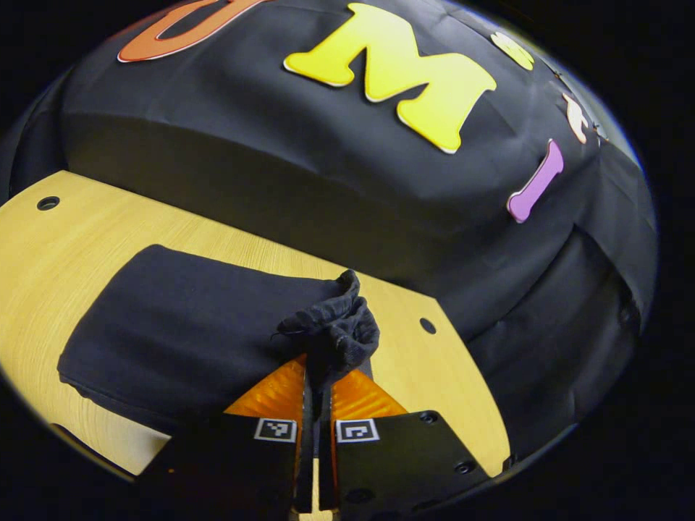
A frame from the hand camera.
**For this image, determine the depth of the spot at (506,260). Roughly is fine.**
0.60 m

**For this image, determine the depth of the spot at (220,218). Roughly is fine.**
0.39 m

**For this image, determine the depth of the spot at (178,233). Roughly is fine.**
0.31 m

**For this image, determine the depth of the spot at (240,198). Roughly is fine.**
0.36 m

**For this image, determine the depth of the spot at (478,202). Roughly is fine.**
0.44 m

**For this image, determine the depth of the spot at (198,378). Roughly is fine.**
0.12 m

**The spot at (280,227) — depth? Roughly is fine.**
0.42 m

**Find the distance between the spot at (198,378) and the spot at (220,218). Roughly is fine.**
0.35 m

